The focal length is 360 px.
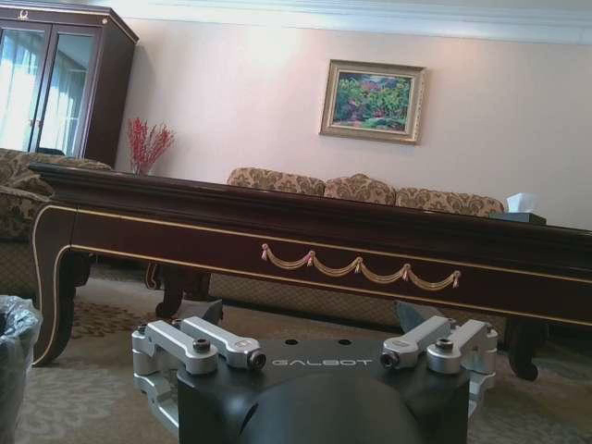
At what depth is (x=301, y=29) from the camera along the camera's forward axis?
3.119 metres

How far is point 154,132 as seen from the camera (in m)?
3.116

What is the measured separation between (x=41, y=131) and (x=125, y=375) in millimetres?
2805

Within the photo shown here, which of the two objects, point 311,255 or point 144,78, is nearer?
point 311,255

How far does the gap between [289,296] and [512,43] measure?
273.7 cm

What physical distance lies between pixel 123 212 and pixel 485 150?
9.223 feet

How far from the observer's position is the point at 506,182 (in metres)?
2.804

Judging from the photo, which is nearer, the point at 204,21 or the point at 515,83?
the point at 515,83

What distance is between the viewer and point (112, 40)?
295.9 centimetres

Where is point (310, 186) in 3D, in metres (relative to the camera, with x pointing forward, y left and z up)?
(2.703, -0.141, 0.283)

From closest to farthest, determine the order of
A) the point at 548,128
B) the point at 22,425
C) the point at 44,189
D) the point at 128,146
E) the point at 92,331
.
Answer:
the point at 22,425 < the point at 92,331 < the point at 44,189 < the point at 548,128 < the point at 128,146

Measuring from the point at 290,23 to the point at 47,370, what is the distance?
313.9cm

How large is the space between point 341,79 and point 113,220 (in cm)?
259.7

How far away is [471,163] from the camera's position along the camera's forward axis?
2851 mm

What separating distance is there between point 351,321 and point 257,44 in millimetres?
2483

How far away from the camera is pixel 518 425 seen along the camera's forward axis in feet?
3.095

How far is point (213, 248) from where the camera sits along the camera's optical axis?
0.868 m

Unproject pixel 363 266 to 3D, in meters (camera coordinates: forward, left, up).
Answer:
(0.827, -0.163, -0.097)

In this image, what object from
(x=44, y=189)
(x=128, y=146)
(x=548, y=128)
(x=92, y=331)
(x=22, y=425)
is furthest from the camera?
(x=128, y=146)

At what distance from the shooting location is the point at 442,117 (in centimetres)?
290.9

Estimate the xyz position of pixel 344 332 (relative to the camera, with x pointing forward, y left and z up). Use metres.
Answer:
(1.728, -0.254, -0.517)

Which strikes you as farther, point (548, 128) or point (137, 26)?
point (137, 26)

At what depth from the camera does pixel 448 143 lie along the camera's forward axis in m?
2.887
